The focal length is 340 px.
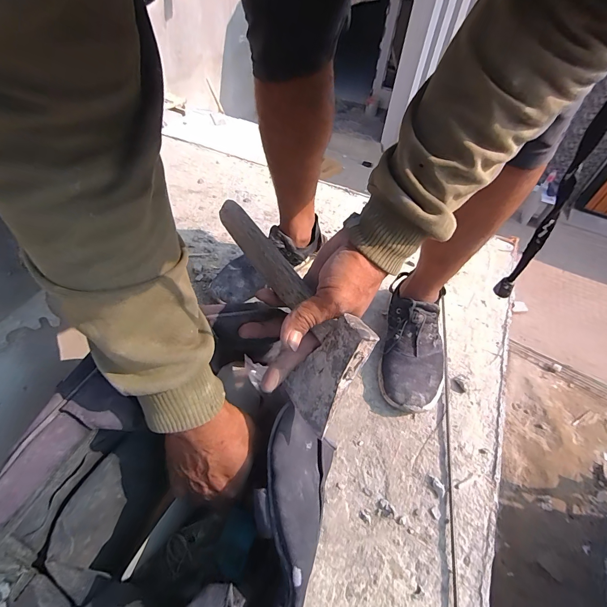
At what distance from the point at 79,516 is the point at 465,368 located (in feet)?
2.080

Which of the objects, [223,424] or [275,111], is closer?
[223,424]

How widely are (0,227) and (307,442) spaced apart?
1.192ft

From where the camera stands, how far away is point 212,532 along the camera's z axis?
43.8cm

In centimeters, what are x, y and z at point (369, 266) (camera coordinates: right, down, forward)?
(6.0, -3.3, 30.8)

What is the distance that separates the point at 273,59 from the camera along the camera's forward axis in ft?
1.502

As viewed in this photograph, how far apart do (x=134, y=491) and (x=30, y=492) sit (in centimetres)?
16.8

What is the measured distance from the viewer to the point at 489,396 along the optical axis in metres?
0.635

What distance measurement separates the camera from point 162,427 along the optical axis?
0.300 meters

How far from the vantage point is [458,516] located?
509 mm

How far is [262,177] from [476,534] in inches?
37.97

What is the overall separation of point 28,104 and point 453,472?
0.642m

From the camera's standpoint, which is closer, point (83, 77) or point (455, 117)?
point (83, 77)

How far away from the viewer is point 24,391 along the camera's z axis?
41.3 centimetres

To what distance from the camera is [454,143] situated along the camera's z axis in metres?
0.268

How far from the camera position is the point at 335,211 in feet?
3.086

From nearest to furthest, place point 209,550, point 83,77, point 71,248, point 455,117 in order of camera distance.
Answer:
1. point 83,77
2. point 71,248
3. point 455,117
4. point 209,550

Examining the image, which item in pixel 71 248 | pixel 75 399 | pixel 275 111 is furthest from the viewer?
pixel 275 111

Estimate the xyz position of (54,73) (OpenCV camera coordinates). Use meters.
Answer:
(-0.112, -0.103, 0.154)

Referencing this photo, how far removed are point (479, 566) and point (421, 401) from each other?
0.227 m

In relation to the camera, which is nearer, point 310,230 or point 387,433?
point 387,433

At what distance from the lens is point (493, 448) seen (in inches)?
22.67

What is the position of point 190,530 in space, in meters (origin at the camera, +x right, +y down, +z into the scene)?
(-0.146, 0.291, 0.440)
